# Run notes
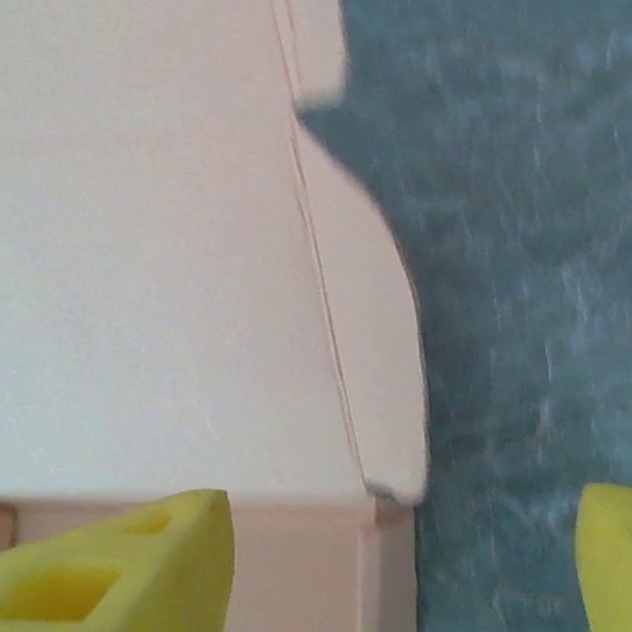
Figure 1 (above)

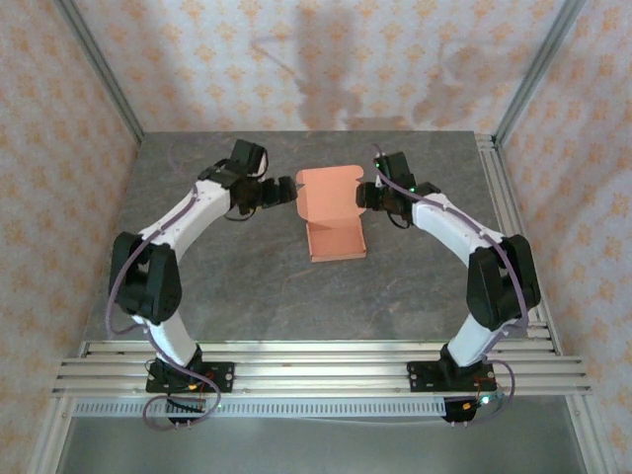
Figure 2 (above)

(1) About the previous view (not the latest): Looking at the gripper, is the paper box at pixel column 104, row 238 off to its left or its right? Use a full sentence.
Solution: To grasp the paper box at pixel column 104, row 238, the jaws have to slide left.
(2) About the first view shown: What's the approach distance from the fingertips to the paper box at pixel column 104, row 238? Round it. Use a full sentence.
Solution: Counting only the direction the gripper points, the paper box at pixel column 104, row 238 is ahead of the jaw tips by 0.08 m.
